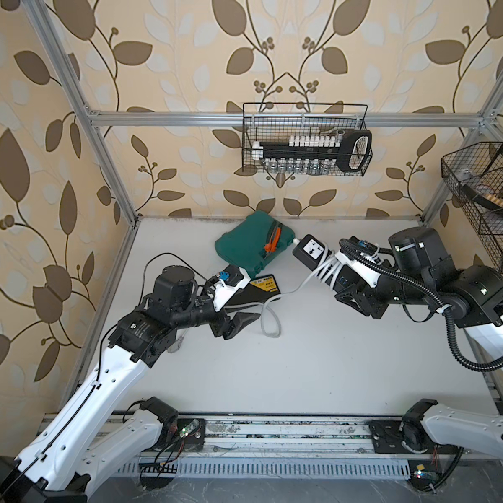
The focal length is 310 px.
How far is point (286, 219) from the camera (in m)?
1.244
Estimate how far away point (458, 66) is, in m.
0.833
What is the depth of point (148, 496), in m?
0.681
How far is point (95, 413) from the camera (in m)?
0.427
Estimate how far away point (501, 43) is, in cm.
79.2
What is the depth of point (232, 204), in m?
1.223
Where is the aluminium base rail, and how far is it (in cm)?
(221, 447), 73.9 cm
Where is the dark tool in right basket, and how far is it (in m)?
(495, 202), 0.760 m
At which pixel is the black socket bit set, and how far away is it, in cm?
(348, 151), 85.0 cm
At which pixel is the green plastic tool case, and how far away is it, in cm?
(260, 235), 108.6 cm
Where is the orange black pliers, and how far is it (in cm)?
(270, 248), 106.8 cm
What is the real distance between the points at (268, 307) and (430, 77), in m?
0.801
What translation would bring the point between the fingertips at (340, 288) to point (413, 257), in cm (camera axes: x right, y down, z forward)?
6.2, -7.1, -18.3
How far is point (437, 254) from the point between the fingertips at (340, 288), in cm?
22.9
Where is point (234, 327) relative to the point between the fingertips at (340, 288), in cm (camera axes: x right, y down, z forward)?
-22.2, 7.2, -5.1
